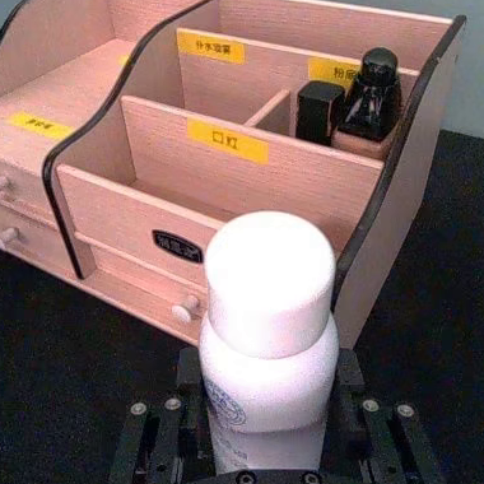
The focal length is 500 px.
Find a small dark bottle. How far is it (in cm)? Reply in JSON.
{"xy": [368, 115], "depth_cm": 24.2}
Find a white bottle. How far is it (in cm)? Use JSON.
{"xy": [269, 340], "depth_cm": 12.5}
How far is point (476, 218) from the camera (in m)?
0.359
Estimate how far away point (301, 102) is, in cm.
25.5
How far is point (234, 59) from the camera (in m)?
0.311
